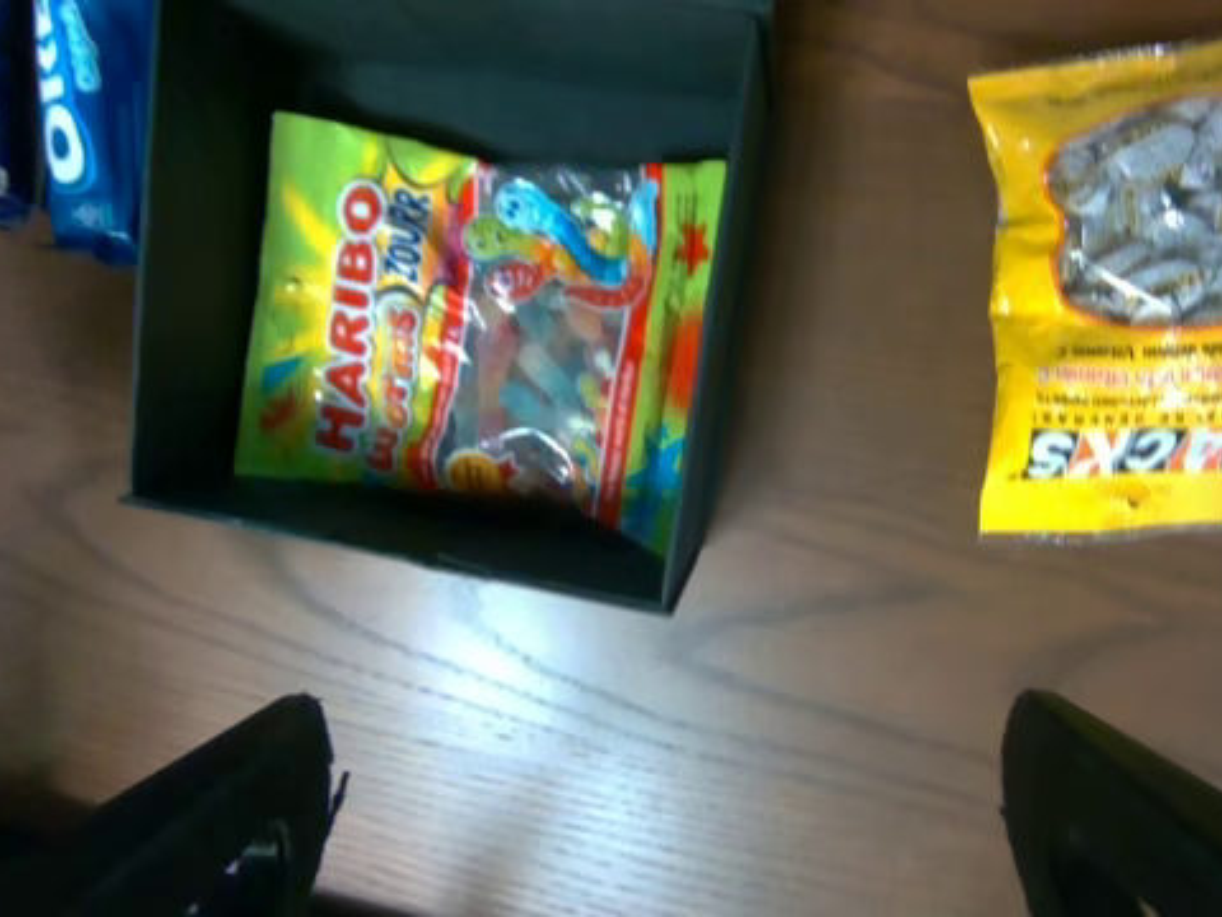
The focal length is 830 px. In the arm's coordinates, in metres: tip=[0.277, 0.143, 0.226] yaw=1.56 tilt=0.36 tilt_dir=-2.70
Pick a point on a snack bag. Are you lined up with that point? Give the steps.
Snack bag: at (1146, 138)
Spot straight below the gripper: (755, 482)
Offset right in the picture ~ 0.125 m
Offset up in the picture ~ 0.120 m
Picture right, in the arm's axes = (cos(yaw), sin(yaw)) = (cos(1.56), sin(1.56)) = (0.011, 1.000)
Picture up, in the arm's axes = (-sin(yaw), cos(yaw)) = (-1.000, 0.011)
Move = offset right * picture right + offset up * picture up = 0.125 * (0.011, 1.000) + 0.120 * (-1.000, 0.011) = (-0.119, 0.126) m
Target = tip + move = (0.277, 0.143) + (-0.119, 0.126) = (0.158, 0.269) m
Length of the move = sqrt((-0.119)**2 + 0.126**2) = 0.173 m
Lined up (within 0.02 m)? 0.173 >= 0.02, so no
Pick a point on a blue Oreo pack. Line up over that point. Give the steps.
Blue Oreo pack: at (77, 110)
Spot straight below the gripper: (755, 482)
Offset right in the picture ~ -0.260 m
Offset up in the picture ~ 0.142 m
Picture right, in the arm's axes = (cos(yaw), sin(yaw)) = (cos(1.56), sin(1.56)) = (0.011, 1.000)
Picture up, in the arm's axes = (-sin(yaw), cos(yaw)) = (-1.000, 0.011)
Move = offset right * picture right + offset up * picture up = -0.260 * (0.011, 1.000) + 0.142 * (-1.000, 0.011) = (-0.145, -0.258) m
Target = tip + move = (0.277, 0.143) + (-0.145, -0.258) = (0.132, -0.115) m
Length of the move = sqrt((-0.145)**2 + (-0.258)**2) = 0.296 m
Lined up before the move (within 0.02 m)? 0.296 >= 0.02, so no
